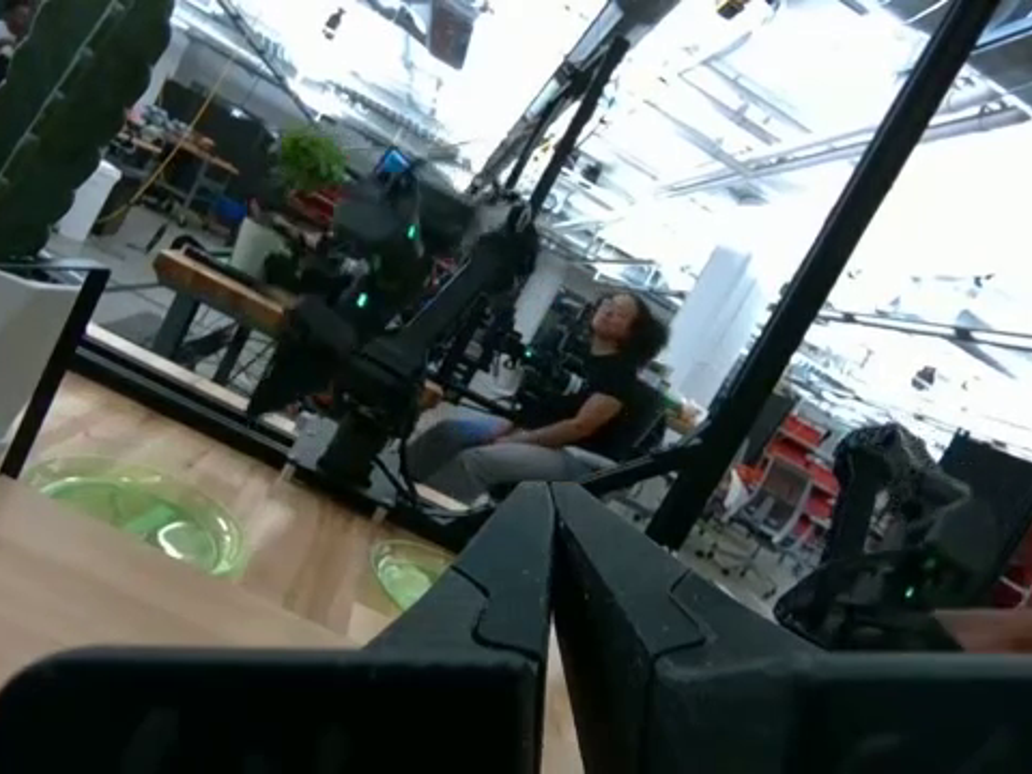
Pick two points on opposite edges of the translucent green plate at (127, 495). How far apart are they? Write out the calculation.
Actual span ≈ 16.0 cm
Opposite edges: (58, 460), (241, 551)
Span in pixels = √((241 − 58)² + (551 − 460)²) = 204 px
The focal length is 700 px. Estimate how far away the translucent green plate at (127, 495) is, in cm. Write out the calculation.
Distance from the camera = focal length × actual span / span in pixels = 700 × 16.0 / 204 = 54.9 cm
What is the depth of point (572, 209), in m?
4.896
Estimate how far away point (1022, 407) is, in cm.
434.8
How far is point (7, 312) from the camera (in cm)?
42.6
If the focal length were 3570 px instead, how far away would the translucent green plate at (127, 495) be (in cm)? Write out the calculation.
Distance from the camera = focal length × actual span / span in pixels = 3570 × 16.0 / 204 = 280.0 cm
